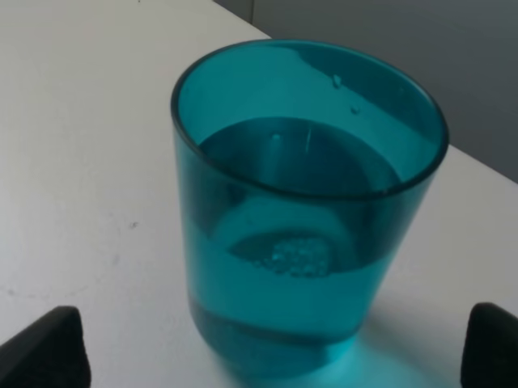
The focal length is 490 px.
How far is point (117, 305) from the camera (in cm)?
18.9
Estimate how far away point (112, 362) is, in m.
0.174
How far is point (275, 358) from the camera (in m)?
0.162
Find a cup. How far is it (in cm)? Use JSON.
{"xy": [307, 201], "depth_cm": 10.6}
